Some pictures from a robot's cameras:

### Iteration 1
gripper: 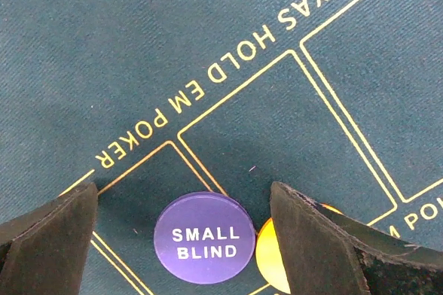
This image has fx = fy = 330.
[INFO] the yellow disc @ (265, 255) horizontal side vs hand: Right

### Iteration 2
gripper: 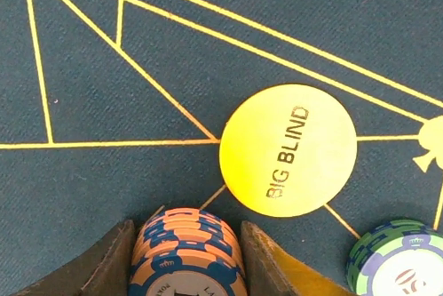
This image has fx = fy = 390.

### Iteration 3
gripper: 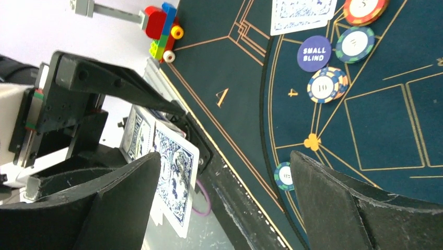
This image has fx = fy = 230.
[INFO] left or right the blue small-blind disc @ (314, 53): Right

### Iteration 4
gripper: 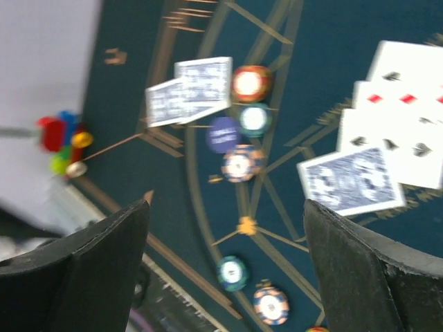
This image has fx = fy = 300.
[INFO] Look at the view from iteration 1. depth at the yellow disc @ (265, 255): 15.3 centimetres
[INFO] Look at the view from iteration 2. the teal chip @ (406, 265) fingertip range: 8.1 centimetres
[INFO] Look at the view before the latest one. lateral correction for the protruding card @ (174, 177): Left
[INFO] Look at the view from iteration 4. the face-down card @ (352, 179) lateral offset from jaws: 12.7 centimetres right
